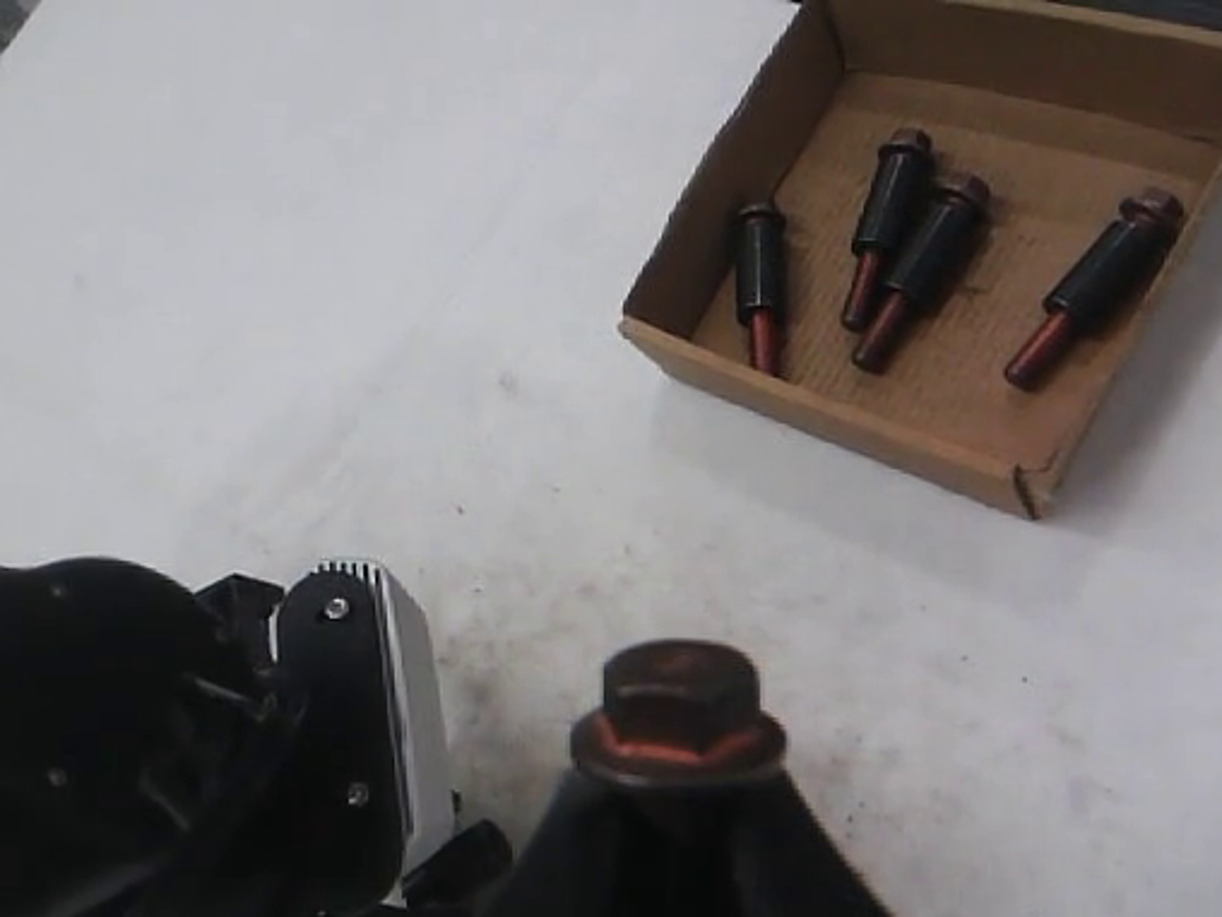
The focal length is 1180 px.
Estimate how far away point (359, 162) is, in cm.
55.3
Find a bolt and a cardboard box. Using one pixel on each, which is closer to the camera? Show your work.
Bolt: pixel (1126, 253), depth ≈ 36.9 cm
Cardboard box: pixel (1074, 107), depth ≈ 41.0 cm
Comparison: 36.9 < 41.0
Closer: bolt
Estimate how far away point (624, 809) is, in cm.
10.5
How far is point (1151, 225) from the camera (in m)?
0.370
